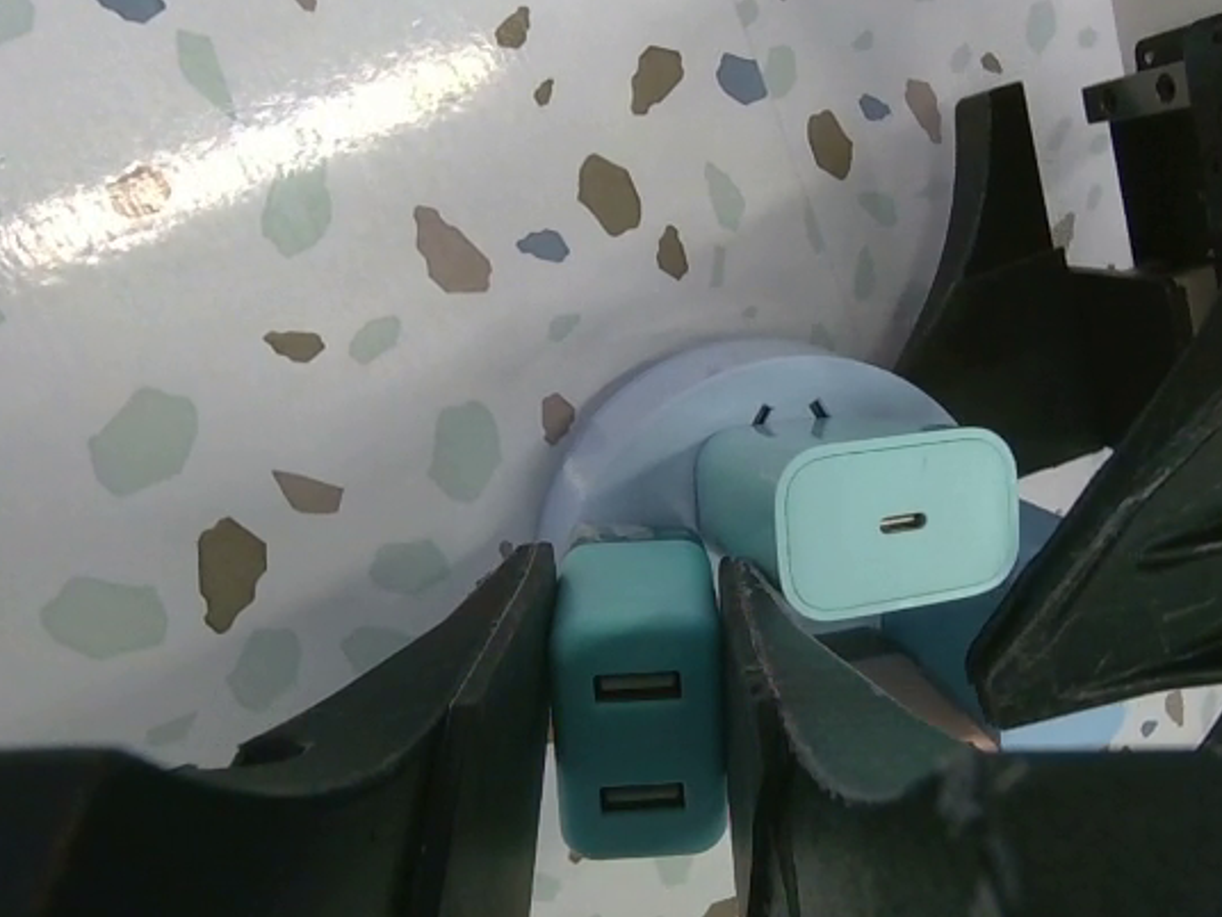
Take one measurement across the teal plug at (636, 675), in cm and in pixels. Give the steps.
Real size ≈ 4.6 cm
Endpoints: (631, 538), (643, 855)
Apparent size = sqrt((643 - 631)^2 + (855 - 538)^2) = 317 px
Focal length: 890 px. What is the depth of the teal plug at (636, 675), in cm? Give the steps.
Depth = focal length * real size / apparent size = 890 * 4.6 / 317 = 12.9 cm
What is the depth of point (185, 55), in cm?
15.3
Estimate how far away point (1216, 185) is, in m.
0.17
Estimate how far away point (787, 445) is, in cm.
14.7
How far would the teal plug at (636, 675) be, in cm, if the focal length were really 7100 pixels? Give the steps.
Depth = focal length * real size / apparent size = 7100 * 4.6 / 317 = 103.0 cm
